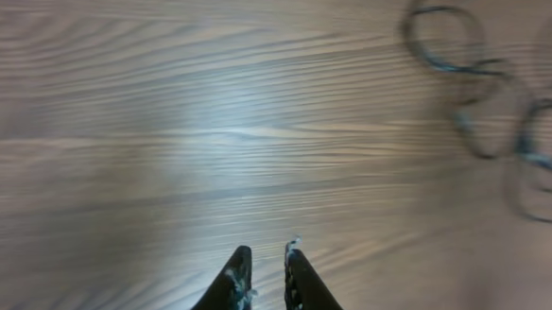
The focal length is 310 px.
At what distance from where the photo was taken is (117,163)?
323mm

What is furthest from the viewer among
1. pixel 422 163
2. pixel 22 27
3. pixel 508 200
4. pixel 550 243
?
pixel 550 243

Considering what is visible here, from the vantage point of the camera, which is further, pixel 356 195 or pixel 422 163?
pixel 422 163

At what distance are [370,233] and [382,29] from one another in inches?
11.12

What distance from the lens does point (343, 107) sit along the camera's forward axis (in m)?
0.41

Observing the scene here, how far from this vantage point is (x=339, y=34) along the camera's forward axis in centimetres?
40.4

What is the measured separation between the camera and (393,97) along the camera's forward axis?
43.1 cm

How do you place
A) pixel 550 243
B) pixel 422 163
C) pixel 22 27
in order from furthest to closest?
pixel 550 243 > pixel 422 163 > pixel 22 27

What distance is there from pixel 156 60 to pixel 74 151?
5.02 inches

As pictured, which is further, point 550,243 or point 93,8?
point 550,243

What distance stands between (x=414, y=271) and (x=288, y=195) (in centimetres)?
22.9

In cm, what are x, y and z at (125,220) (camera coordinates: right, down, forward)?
(-16.1, 7.0, 32.6)

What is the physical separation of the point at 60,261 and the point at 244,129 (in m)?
0.24

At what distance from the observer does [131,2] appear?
326 millimetres

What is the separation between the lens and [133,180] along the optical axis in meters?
0.33

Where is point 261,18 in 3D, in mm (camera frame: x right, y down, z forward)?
(-18, -166, 371)

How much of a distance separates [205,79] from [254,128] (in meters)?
0.08

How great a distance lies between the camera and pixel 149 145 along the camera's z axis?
0.33 meters

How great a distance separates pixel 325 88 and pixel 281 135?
0.285 ft

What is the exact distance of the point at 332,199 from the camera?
403mm

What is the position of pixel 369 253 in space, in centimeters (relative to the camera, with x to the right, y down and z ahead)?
(12.8, 13.5, 42.1)

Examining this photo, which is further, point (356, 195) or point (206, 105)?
point (356, 195)

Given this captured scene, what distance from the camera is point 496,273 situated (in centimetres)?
49.8
